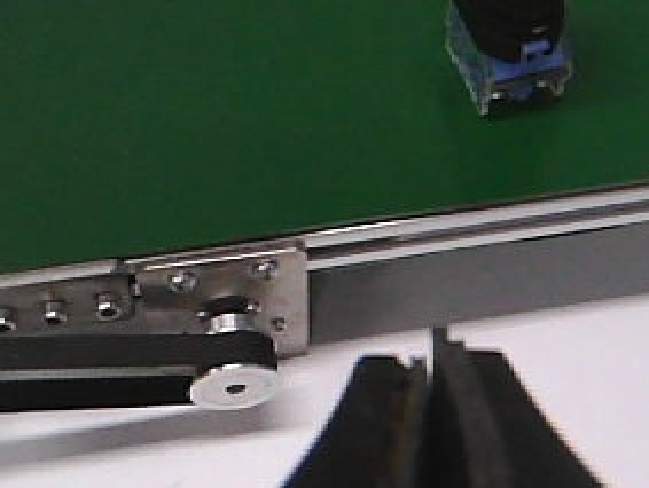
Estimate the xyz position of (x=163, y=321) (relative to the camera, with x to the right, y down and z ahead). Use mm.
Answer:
(-48, 23, 349)

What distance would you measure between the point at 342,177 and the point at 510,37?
66 mm

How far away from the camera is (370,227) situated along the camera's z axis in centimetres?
33.5

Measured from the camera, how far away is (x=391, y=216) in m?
0.34

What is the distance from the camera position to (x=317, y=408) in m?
0.38

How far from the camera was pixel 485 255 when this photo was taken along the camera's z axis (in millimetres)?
400

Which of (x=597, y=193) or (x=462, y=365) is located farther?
(x=597, y=193)

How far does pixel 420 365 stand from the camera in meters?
0.12

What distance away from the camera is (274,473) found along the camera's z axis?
0.37 metres

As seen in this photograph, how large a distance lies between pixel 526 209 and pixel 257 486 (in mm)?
123

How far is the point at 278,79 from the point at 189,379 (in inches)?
3.88

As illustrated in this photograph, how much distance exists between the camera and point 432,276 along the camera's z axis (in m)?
0.39

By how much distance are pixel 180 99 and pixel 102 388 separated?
0.301ft

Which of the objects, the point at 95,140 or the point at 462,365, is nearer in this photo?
the point at 462,365

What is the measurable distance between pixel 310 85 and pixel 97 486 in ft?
0.47

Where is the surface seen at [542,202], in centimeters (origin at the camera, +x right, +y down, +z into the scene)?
(6.6, -1.2, 33.8)

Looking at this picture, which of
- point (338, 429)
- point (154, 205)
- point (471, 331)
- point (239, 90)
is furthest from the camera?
point (471, 331)

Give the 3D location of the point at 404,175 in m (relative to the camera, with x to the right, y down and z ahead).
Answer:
(0.024, -0.021, 0.342)

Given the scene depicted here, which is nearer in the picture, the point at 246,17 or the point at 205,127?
the point at 205,127

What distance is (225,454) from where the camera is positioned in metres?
0.37

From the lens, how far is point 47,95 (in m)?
0.36

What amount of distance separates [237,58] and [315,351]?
103 mm

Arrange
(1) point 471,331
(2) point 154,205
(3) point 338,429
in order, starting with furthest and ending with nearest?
(1) point 471,331, (2) point 154,205, (3) point 338,429
